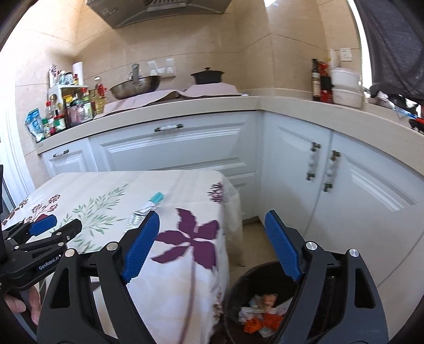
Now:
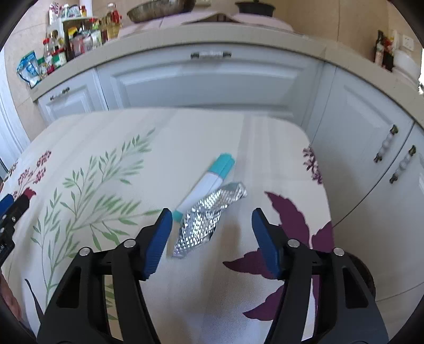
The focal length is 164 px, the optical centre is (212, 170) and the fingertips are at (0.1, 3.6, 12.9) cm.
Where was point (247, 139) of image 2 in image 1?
[177, 184]
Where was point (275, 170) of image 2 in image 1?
[187, 198]
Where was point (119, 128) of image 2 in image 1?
[107, 183]
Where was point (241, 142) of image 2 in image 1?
[173, 186]
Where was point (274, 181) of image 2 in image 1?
[183, 203]
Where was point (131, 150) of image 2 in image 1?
[113, 195]
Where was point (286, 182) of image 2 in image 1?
[190, 203]
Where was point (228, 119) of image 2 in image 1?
[170, 174]
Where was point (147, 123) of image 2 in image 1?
[124, 179]
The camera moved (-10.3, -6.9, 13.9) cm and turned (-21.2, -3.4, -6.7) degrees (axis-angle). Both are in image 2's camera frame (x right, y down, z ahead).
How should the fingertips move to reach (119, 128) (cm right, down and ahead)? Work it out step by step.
Same point in image 1: (107, 183)
Lens distortion: too large to triangulate
Estimated depth ≈ 25.2 cm
Right of the camera ≈ -16.6 cm
Down from the camera ≈ -7.5 cm
From the fingertips = (right, down, depth) − fingertips = (-16.6, -7.5, 25.2) − (0.1, 3.6, 12.9) = (-16.7, -11.1, 12.3) cm
If I closed now, would that point be between the fingertips? no
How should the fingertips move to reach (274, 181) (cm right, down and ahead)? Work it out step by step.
Same point in image 1: (183, 203)
Lens distortion: too large to triangulate
Estimated depth ≈ 16.6 cm
Right of the camera ≈ 6.6 cm
Down from the camera ≈ 1.2 cm
From the fingertips = (right, down, depth) − fingertips = (6.6, 1.2, 16.6) − (0.1, 3.6, 12.9) = (6.5, -2.4, 3.7) cm
If I closed now, would that point be between the fingertips? no
